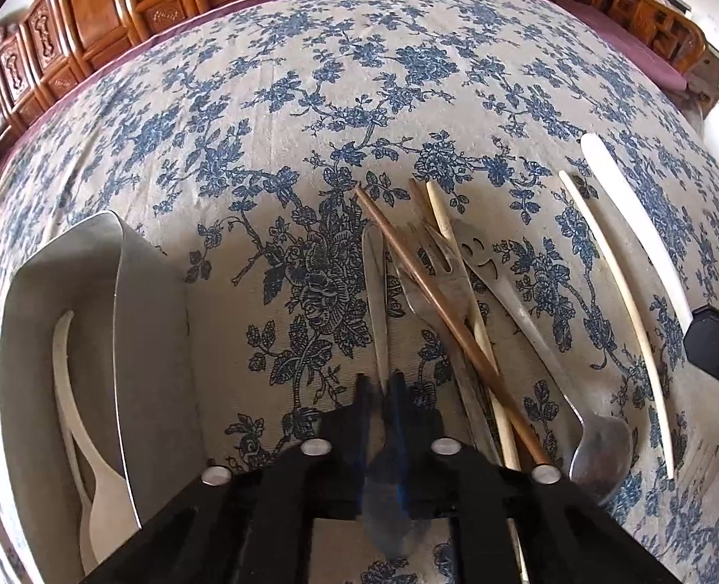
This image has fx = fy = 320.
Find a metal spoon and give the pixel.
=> <378, 310>
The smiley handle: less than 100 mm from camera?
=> No.
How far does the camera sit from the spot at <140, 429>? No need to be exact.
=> 83 mm.
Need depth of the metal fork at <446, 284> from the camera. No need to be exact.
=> 124 mm.
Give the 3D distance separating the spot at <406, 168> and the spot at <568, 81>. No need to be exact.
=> 211 mm.
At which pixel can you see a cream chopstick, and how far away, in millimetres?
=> <480, 330>, 123 mm
